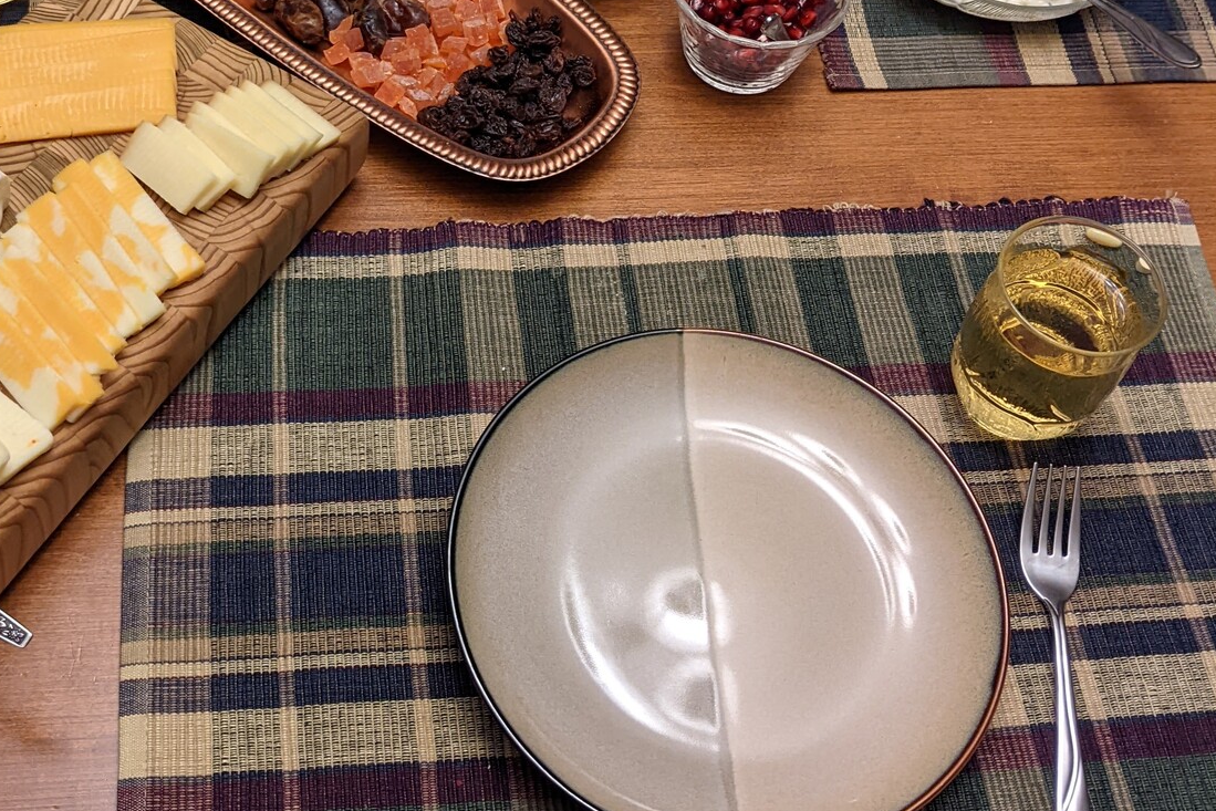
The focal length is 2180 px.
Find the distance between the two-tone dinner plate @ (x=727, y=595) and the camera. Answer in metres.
0.958
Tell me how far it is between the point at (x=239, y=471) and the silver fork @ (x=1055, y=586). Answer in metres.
0.374
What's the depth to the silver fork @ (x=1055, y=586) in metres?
0.982
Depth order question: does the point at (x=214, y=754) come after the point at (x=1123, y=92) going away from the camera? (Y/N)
N.
